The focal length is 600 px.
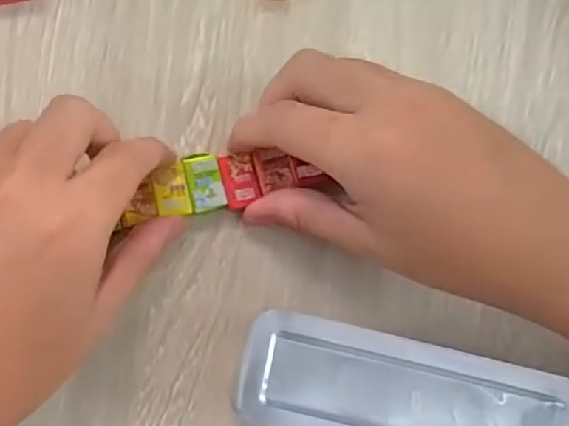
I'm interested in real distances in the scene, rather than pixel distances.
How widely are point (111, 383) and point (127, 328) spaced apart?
0.084 feet

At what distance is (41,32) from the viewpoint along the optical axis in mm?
279

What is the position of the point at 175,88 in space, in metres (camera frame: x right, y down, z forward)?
(-0.054, -0.061, 0.288)

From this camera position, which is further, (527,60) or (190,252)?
(527,60)

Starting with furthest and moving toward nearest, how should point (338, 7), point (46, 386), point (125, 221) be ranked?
point (338, 7)
point (125, 221)
point (46, 386)

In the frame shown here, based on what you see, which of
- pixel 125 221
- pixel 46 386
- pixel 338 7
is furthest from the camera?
pixel 338 7

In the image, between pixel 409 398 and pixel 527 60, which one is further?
pixel 527 60

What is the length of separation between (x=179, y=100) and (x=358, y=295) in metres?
0.129

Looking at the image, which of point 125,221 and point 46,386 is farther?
point 125,221

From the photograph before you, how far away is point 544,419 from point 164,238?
0.584 feet

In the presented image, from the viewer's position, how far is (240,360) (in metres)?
0.277

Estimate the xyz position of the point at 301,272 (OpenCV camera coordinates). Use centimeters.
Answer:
(0.8, 2.8, 29.0)

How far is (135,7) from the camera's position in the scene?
0.289 meters

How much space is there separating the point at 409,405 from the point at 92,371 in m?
0.140

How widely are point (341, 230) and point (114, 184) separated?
0.321 ft

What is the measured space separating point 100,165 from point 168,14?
0.345 ft

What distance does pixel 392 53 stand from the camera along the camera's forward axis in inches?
12.34

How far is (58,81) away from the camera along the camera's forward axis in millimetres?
277

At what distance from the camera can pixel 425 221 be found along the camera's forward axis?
239 millimetres

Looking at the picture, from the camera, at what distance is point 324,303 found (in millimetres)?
290

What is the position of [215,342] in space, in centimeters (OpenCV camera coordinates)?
(-3.3, 6.0, 27.6)

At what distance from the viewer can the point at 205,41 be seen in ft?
0.965

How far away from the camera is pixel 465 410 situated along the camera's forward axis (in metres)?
0.267
